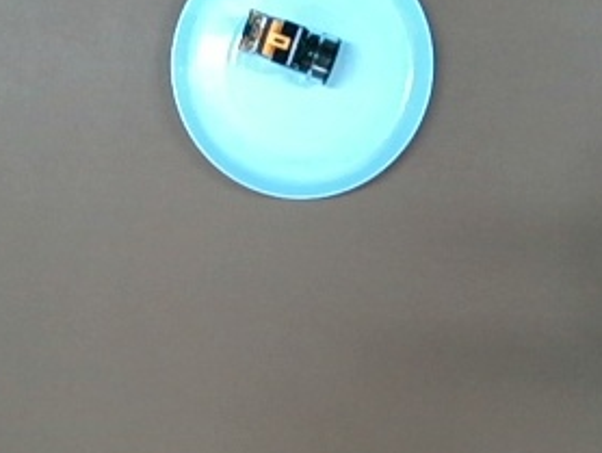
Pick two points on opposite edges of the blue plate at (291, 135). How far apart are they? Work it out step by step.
True size ≈ 18.4 cm
Edge pixels: (172, 65), (432, 65)
Size in the image = 432 - 172 = 260 px
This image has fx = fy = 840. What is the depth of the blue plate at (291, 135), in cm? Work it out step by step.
Distance from the camera = focal length × true size / size in the image = 840 × 18.4 / 260 = 59.4 cm
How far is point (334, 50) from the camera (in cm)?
58.1
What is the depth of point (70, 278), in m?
0.638
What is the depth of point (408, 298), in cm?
63.2
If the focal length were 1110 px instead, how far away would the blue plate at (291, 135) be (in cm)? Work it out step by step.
Distance from the camera = focal length × true size / size in the image = 1110 × 18.4 / 260 = 78.6 cm
